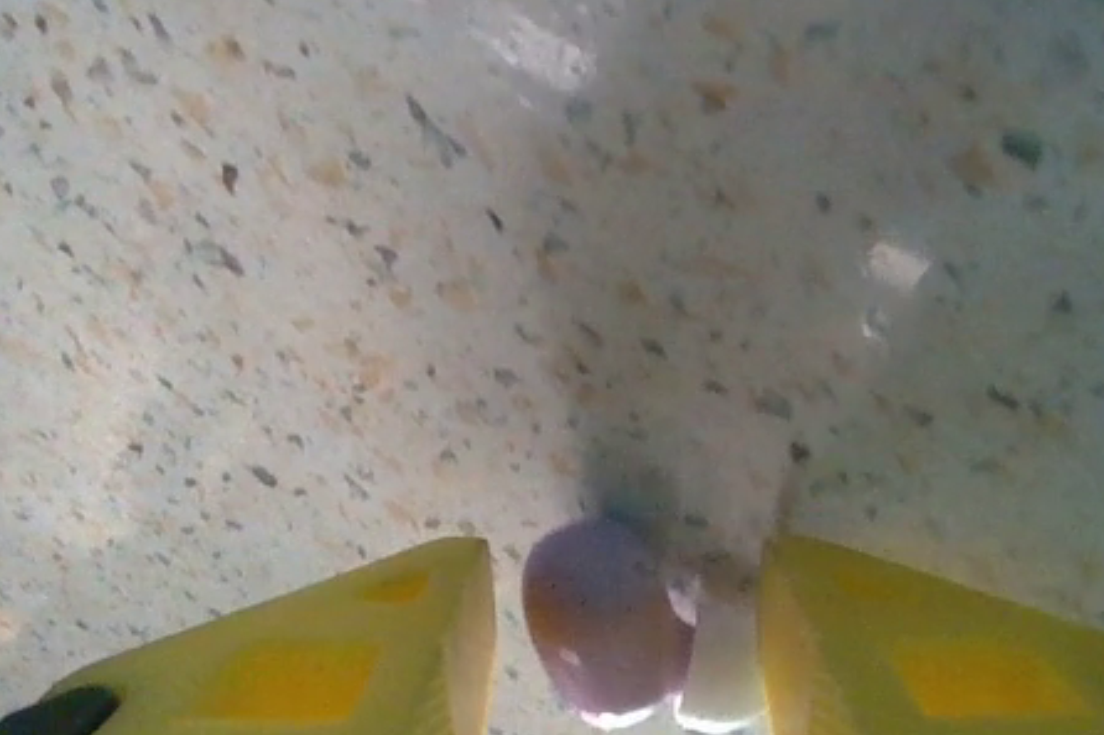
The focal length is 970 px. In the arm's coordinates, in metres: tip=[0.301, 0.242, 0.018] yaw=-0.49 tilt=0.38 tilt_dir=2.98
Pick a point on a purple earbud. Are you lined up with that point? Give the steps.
Purple earbud: pixel (600, 614)
Spot straight below the gripper: (624, 585)
Offset right in the picture ≈ -0.002 m
Offset up in the picture ≈ -0.001 m
Picture right, in the arm's axes = (cos(yaw), sin(yaw)) = (cos(-0.49), sin(-0.49)) = (0.882, -0.471)
Picture up, in the arm's axes = (-sin(yaw), cos(yaw)) = (0.471, 0.882)
Move = offset right × picture right + offset up × picture up = -0.002 × (0.882, -0.471) + (-0.001) × (0.471, 0.882) = (-0.002, 0.000) m
Goal = tip + move = (0.301, 0.242) + (-0.002, 0.000) = (0.299, 0.242) m
Distance to move = √((-0.002)² + 0.000²) = 0.002 m
Lined up (within 0.02 m)? 0.002 < 0.02, so yes
